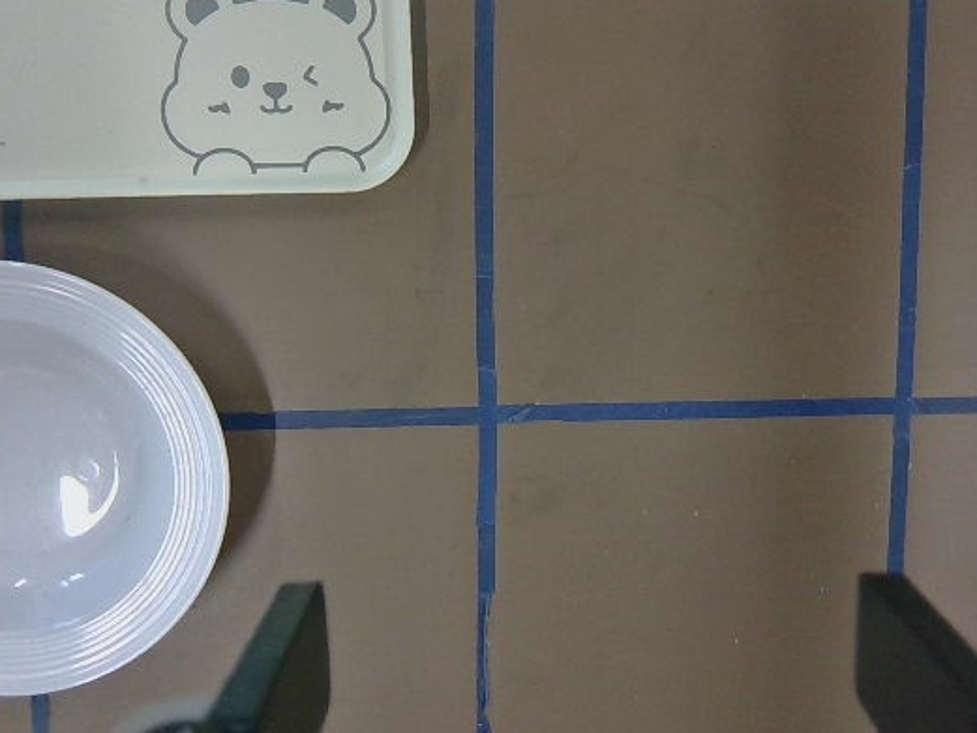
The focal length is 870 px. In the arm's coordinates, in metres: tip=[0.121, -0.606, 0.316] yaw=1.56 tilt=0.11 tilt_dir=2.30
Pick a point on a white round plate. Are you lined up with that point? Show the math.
White round plate: at (74, 480)
Spot straight below the gripper: (498, 368)
Offset right in the picture ≈ -0.225 m
Offset up in the picture ≈ -0.051 m
Picture right, in the arm's axes = (cos(yaw), sin(yaw)) = (cos(1.56), sin(1.56)) = (0.011, 1.000)
Picture up, in the arm's axes = (-sin(yaw), cos(yaw)) = (-1.000, 0.011)
Move = offset right × picture right + offset up × picture up = -0.225 × (0.011, 1.000) + (-0.051) × (-1.000, 0.011) = (0.049, -0.226) m
Target = tip + move = (0.121, -0.606) + (0.049, -0.226) = (0.170, -0.832) m
Distance to move = √(0.049² + (-0.226)²) = 0.231 m
Lined up (within 0.02 m)? 0.231 ≥ 0.02, so no
